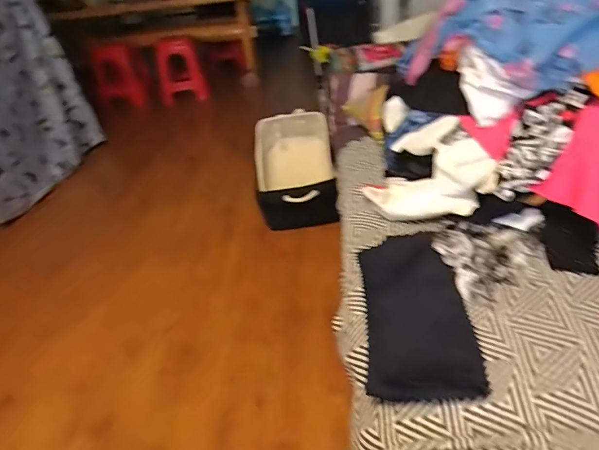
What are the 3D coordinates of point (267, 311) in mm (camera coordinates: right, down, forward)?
(-108, 295, 1322)

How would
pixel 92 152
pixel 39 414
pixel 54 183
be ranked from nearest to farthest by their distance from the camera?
pixel 39 414, pixel 54 183, pixel 92 152

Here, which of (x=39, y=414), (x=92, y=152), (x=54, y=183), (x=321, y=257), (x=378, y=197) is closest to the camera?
(x=378, y=197)

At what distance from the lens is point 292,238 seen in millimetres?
1636

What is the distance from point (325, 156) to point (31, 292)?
1.317 metres

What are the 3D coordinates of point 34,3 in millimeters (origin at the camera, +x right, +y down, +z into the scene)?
(-1226, -1022, 1799)

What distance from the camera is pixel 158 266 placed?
1.654 metres

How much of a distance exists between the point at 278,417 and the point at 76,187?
1695mm

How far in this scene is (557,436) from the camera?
0.592m

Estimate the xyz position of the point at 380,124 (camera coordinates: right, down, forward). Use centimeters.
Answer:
(26.4, -32.7, 126.7)

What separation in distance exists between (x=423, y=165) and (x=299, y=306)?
0.625 m

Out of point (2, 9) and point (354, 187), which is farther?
point (2, 9)

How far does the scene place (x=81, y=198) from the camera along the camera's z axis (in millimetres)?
2056

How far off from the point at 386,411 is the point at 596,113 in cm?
68.4

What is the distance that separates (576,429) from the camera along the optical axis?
0.595 m

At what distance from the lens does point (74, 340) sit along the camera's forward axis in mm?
1392

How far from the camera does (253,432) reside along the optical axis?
103.1 cm

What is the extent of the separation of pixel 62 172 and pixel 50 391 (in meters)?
1.510

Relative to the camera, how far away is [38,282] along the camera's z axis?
1.485m

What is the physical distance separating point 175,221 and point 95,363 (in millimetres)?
706

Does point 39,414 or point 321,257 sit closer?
point 39,414

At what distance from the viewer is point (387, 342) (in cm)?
71.0

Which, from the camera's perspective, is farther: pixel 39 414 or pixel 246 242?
pixel 246 242
